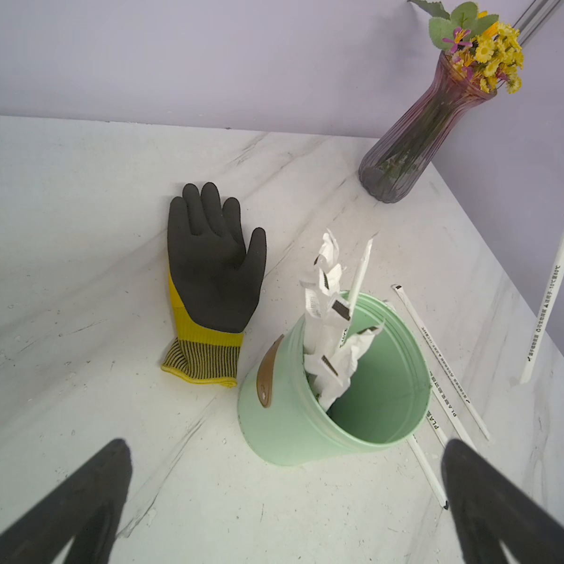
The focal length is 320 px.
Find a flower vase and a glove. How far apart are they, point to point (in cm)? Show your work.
Flower vase: pixel (393, 163), depth ≈ 54.1 cm
Glove: pixel (215, 271), depth ≈ 36.6 cm
Difference in the image plane ≈ 31.7 cm
Depth difference = 54.1 − 36.6 = 17.5 cm
Straight-line distance = √(difference in the image plane² + depth difference²) = √(31.7² + 17.5²) = 36.2 cm
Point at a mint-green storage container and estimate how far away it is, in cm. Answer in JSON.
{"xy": [290, 431], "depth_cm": 23.1}
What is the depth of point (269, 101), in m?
0.533
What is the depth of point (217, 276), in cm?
36.5
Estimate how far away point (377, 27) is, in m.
0.498
